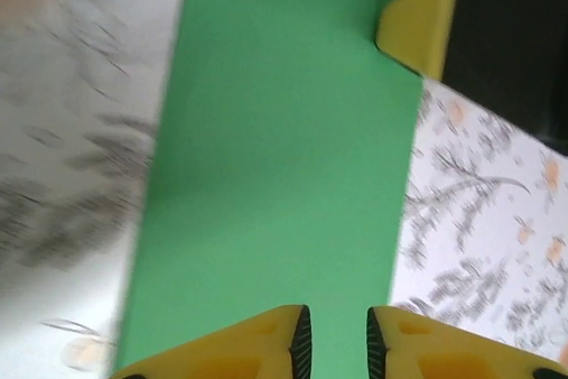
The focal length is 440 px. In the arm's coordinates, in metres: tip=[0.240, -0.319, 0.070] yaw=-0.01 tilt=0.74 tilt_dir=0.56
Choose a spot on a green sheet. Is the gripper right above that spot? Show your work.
Green sheet: at (278, 178)
Going straight down, the gripper lands at: (232, 264)
Error right in the image: about 0.017 m
Error up in the image: about 0.026 m
Image right, in the arm's axes = (cos(yaw), sin(yaw)) = (cos(-0.01), sin(-0.01)) = (1.000, -0.010)
Image up, in the arm's axes = (-sin(yaw), cos(yaw)) = (0.010, 1.000)
Move = error right * image right + error up * image up = 0.017 * (1.000, -0.010) + 0.026 * (0.010, 1.000) = (0.017, 0.026) m
Target = tip + move = (0.240, -0.319) + (0.017, 0.026) = (0.257, -0.293) m
Length of the move = sqrt(0.017^2 + 0.026^2) = 0.031 m
Lined up (within 0.02 m)? 0.031 >= 0.02, so no
